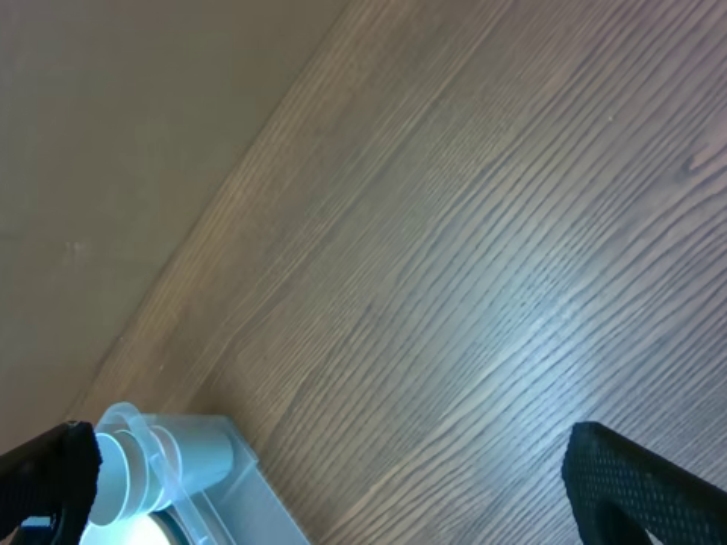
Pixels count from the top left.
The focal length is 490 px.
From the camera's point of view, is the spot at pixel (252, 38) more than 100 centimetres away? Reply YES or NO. NO.
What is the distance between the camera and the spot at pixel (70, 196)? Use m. ~0.473 metres.
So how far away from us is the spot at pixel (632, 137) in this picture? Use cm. ~39.3 centimetres.
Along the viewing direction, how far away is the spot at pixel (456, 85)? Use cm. ~46.8 centimetres.
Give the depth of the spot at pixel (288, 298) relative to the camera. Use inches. ~20.6 inches.
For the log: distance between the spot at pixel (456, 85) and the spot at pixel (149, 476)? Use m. ~0.445 metres.
